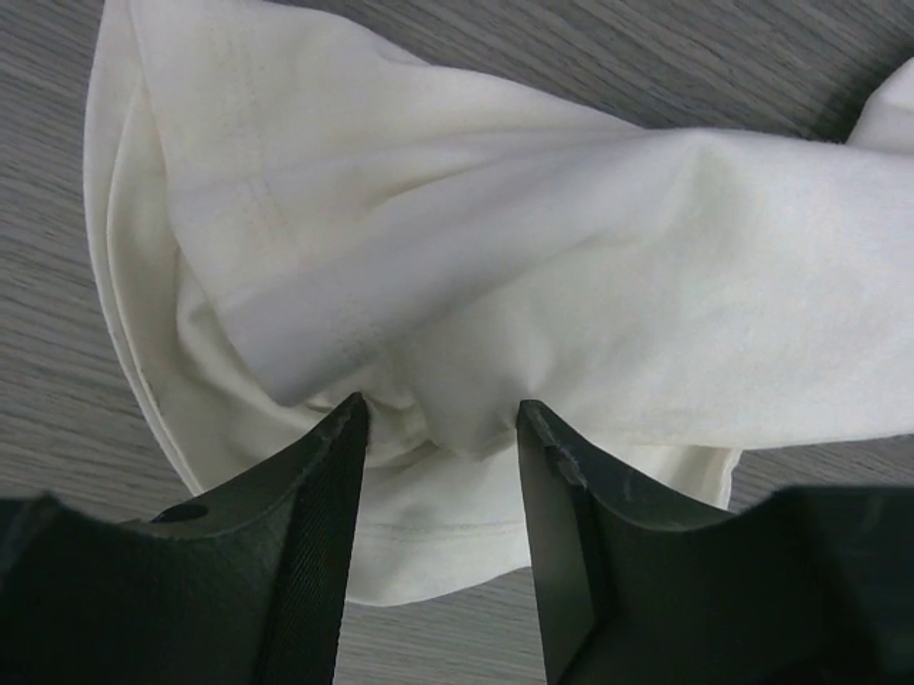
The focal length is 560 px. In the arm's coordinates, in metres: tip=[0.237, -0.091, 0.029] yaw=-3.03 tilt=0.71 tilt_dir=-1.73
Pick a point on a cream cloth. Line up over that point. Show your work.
Cream cloth: at (329, 214)
Spot straight below the gripper: (439, 405)
Gap right in the image: about -0.028 m
Gap up in the image: about 0.051 m
Image right, in the arm's axes = (cos(yaw), sin(yaw)) = (cos(-3.03), sin(-3.03)) = (-0.994, -0.111)
Image up, in the arm's axes = (-sin(yaw), cos(yaw)) = (0.111, -0.994)
Move = gap right * image right + gap up * image up = -0.028 * (-0.994, -0.111) + 0.051 * (0.111, -0.994) = (0.033, -0.048) m
Target = tip + move = (0.237, -0.091) + (0.033, -0.048) = (0.270, -0.139) m
Length of the move = sqrt(0.033^2 + (-0.048)^2) = 0.058 m
Already lined up (within 0.02 m)? 0.058 >= 0.02, so no
